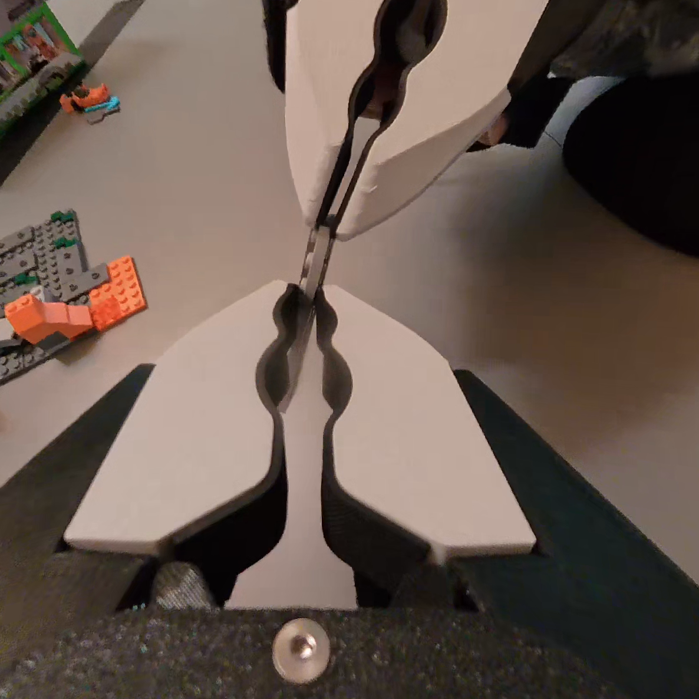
Q1. which of the thin grey lego plate at (x=319, y=255) and the spot at (x=547, y=340) does the camera see from farther away
A1. The spot at (x=547, y=340) lies farther out.

Q2. which of the spot at (x=373, y=195) and the table at (x=172, y=155) does the camera see from farther away
A2. The table at (x=172, y=155) lies farther out.

Q3. which of the spot at (x=500, y=451) and the spot at (x=672, y=439) does the camera see from farther away
A3. The spot at (x=672, y=439) lies farther out.

Q4. which of the spot at (x=160, y=381) and the spot at (x=75, y=305) does the camera see from farther away
A4. The spot at (x=75, y=305) lies farther out.

Q5. Give me the depth of the spot at (x=391, y=234).
A5. 27.3cm, roughly.

Q6. Give me the direct distance from the spot at (x=373, y=195) to the table at (x=172, y=155).
A6. Approximately 29.4cm.

